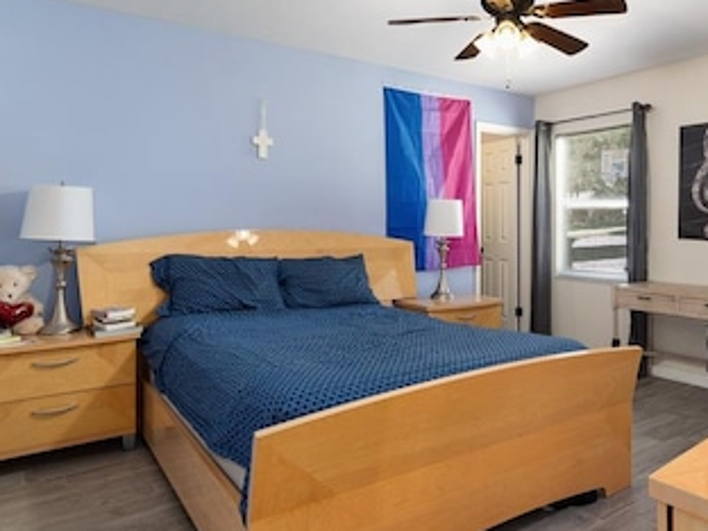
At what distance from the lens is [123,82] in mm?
3719

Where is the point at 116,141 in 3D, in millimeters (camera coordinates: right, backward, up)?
(-1330, -3734, 739)

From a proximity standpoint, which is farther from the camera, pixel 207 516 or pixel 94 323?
pixel 94 323

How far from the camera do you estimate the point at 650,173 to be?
13.6 ft

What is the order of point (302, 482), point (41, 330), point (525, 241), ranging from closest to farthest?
point (302, 482), point (41, 330), point (525, 241)

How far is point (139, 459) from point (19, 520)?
62 centimetres

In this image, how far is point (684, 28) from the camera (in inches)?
126

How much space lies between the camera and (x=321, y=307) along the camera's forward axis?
379 centimetres

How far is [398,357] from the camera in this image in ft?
7.60

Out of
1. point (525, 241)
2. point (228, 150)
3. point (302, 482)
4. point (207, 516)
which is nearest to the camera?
point (302, 482)

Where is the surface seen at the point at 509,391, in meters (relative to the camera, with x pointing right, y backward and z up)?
(0.55, -2.03, -0.44)

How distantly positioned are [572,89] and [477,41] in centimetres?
249

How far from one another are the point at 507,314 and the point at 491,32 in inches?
133

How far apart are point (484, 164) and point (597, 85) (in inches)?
57.4

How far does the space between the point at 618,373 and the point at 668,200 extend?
93.7 inches

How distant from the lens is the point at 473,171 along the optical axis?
4898 millimetres

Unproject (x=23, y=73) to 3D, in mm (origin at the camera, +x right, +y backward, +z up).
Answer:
(-1712, -3497, 1046)

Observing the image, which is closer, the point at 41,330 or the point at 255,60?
the point at 41,330

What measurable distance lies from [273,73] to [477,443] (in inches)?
117

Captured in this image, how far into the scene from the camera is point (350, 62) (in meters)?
4.33

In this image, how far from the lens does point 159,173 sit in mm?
3852

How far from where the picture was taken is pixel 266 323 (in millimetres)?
3221

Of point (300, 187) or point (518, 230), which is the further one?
point (518, 230)
